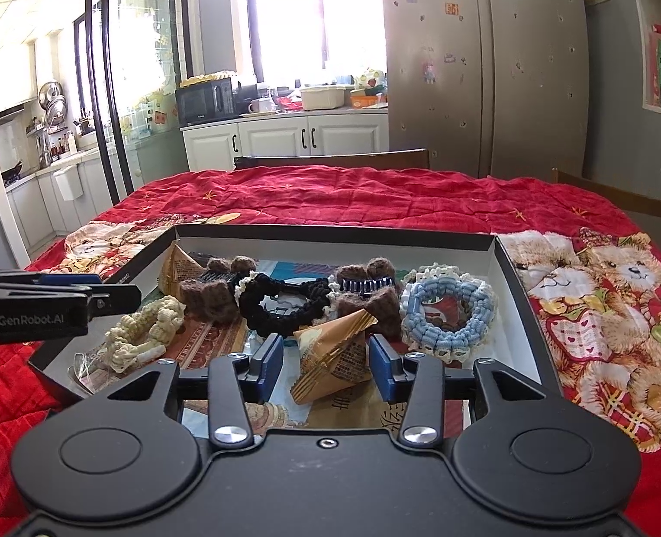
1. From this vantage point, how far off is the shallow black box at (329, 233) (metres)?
0.284
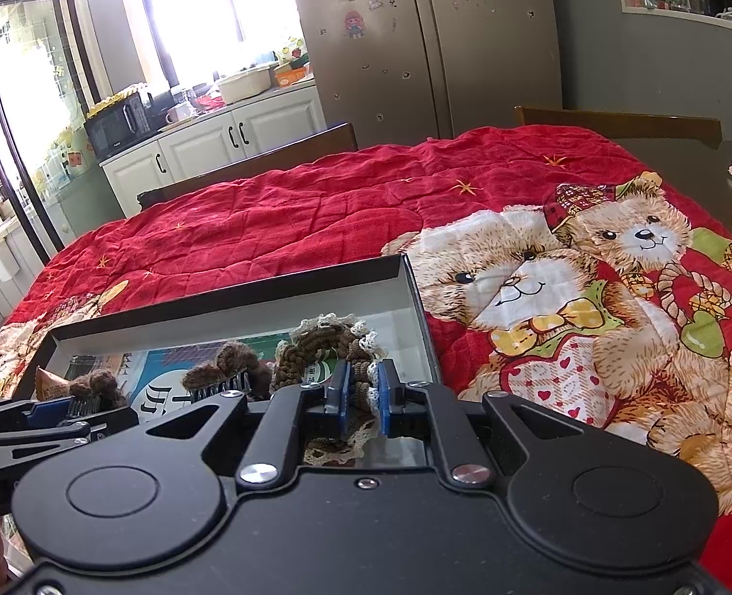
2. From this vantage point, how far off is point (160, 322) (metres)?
0.228
